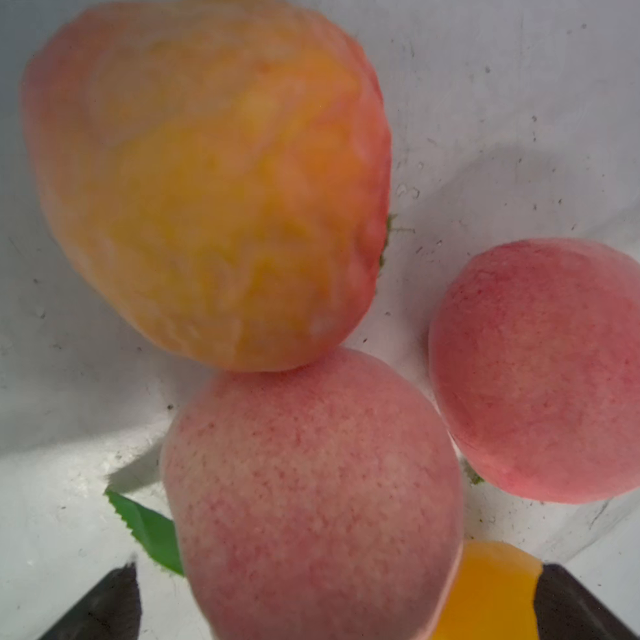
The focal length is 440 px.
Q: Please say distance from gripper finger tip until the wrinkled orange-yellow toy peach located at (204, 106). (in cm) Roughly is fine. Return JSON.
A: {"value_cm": 9}
